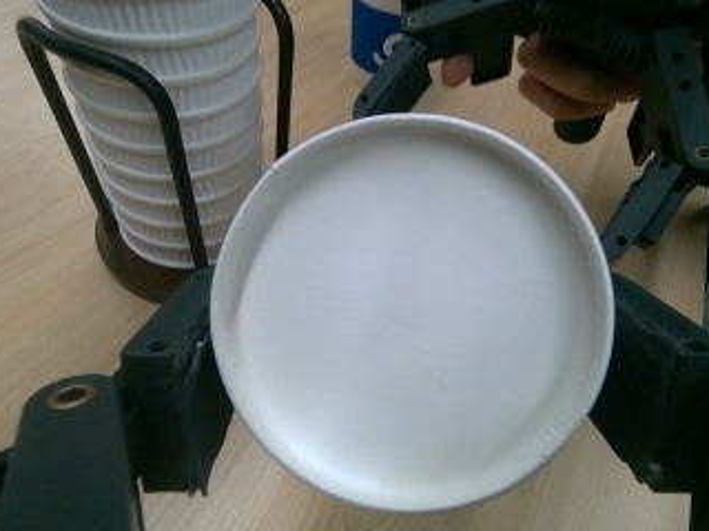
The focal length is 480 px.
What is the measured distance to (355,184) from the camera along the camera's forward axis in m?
0.074

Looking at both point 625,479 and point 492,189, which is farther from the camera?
point 625,479

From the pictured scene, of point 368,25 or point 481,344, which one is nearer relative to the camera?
point 481,344

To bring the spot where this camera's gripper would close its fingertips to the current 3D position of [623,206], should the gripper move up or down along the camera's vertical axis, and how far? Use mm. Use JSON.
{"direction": "up", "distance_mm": 25}

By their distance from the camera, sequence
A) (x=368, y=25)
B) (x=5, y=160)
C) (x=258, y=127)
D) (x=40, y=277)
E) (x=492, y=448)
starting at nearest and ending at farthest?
(x=492, y=448) → (x=258, y=127) → (x=40, y=277) → (x=5, y=160) → (x=368, y=25)

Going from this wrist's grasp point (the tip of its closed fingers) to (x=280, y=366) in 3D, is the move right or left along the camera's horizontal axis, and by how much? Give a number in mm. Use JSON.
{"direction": "left", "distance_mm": 20}

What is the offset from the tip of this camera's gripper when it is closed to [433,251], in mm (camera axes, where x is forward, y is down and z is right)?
(-40, -10, 3)

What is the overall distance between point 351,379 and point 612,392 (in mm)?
45

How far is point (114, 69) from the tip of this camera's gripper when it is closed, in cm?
11.9

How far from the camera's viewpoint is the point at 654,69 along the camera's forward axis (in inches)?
6.10

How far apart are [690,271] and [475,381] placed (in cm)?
31.0

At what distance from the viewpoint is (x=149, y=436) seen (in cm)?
7.0

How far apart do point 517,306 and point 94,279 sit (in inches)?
9.36

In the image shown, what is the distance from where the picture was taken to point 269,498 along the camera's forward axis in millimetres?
195

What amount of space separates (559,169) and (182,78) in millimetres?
289

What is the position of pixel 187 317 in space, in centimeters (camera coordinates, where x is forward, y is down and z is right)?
(7.7, 0.8, -2.7)

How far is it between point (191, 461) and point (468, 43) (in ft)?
0.555

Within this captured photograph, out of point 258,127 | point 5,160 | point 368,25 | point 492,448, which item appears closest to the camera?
point 492,448

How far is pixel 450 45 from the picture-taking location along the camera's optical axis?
17.9 centimetres

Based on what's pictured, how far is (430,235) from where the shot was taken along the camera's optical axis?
7.3cm

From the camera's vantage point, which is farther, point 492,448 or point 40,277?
point 40,277

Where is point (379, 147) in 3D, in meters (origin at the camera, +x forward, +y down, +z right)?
(0.073, -0.018, 0.004)

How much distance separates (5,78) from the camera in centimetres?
34.2

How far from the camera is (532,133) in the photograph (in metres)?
0.387

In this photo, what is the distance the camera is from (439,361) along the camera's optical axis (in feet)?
0.241

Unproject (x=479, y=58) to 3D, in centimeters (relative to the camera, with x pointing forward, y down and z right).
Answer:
(18.7, -8.1, 4.9)

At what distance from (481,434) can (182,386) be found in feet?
0.146
